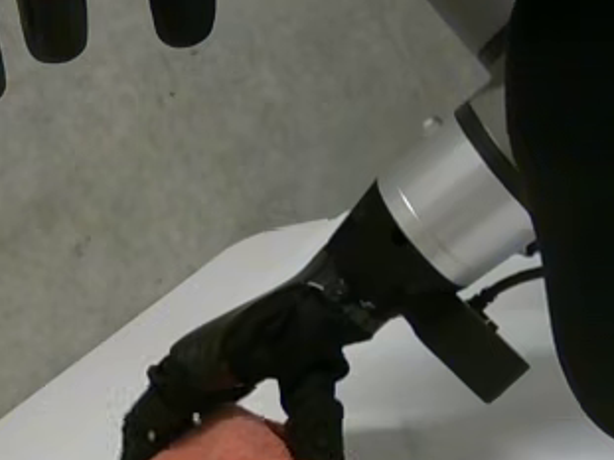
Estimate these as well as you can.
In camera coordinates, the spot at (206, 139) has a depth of 1020 millimeters.
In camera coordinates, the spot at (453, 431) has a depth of 427 millimeters.
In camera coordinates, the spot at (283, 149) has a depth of 1132 millimeters.
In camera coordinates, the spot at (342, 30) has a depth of 1262 millimeters.
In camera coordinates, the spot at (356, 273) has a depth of 361 millimeters.
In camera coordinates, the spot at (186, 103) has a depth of 1000 millimeters.
